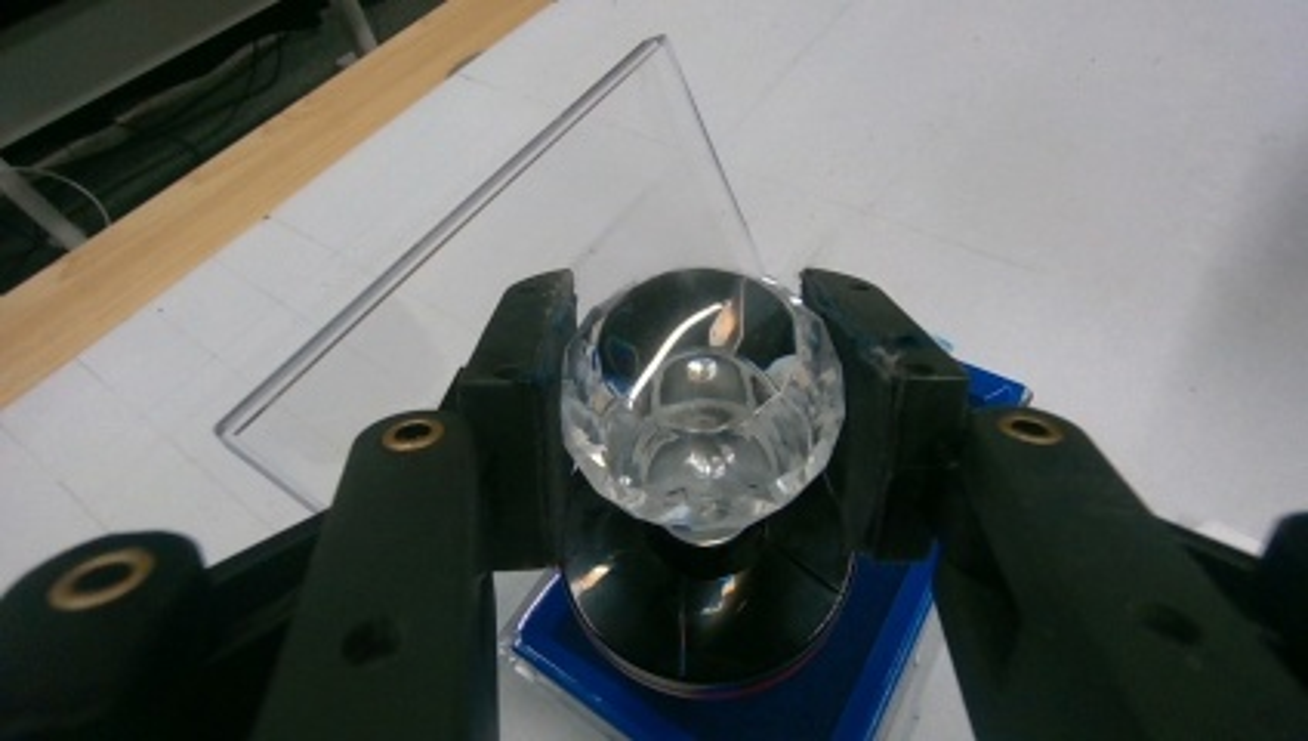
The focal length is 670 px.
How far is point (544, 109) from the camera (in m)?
0.32
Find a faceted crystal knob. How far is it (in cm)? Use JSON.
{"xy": [701, 365], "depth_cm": 9.0}
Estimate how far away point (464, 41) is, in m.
0.39
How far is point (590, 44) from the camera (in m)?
0.34
